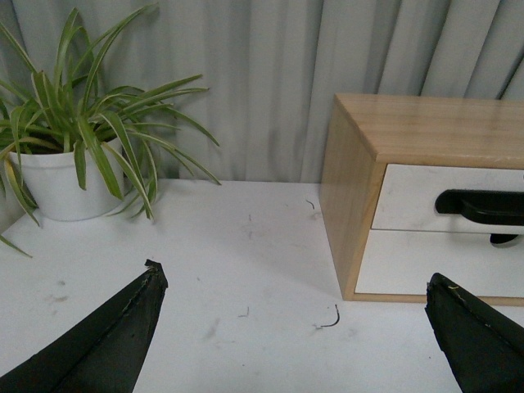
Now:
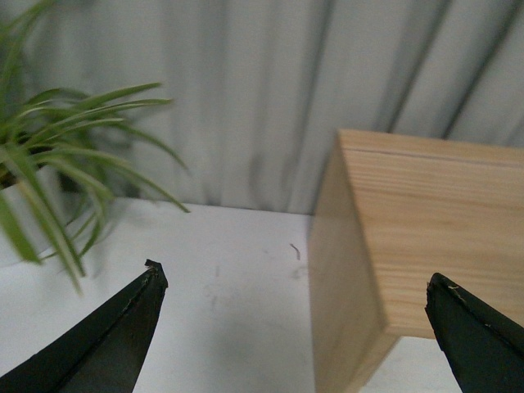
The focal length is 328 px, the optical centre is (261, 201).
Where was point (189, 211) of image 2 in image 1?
[220, 184]
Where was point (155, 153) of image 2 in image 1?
[194, 135]
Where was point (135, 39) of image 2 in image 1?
[183, 44]
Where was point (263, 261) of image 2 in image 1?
[285, 211]
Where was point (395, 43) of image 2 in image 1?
[367, 28]
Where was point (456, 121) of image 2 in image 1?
[422, 84]
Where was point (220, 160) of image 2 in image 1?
[245, 136]
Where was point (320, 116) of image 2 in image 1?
[320, 89]
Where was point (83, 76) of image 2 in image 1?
[143, 76]
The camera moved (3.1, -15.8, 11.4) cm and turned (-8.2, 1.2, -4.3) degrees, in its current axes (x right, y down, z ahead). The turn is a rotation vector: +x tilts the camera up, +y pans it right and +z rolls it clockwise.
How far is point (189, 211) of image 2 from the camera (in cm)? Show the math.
Same point in image 1: (220, 184)
Lens distortion: small
Corrected for the turn = (220, 184) rotated by (8.2, -1.2, 4.3) degrees = (215, 133)
Shift in y = 133 - 211 = -78 px
Pixels from centre = 133 - 201 = -68 px
Depth = (focal length × move down - pixels from centre × move ahead) / shift = (328 × (-15.8) - (-68) × 11.4) / (-78) = (-5182.4 - (-775.2)) / (-78) = -4407.2 / (-78) = 56.5 cm
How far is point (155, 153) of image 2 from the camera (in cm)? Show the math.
Same point in image 1: (194, 135)
Lens distortion: small
Corrected for the turn = (194, 135) rotated by (8.2, -1.2, 4.3) degrees = (191, 79)
Shift in y = 79 - 153 = -74 px
Pixels from centre = 79 - 201 = -122 px
Depth = (focal length × move down - pixels from centre × move ahead) / shift = (328 × (-15.8) - (-122) × 11.4) / (-74) = (-5182.4 - (-1390.8)) / (-74) = -3791.6 / (-74) = 51.2 cm
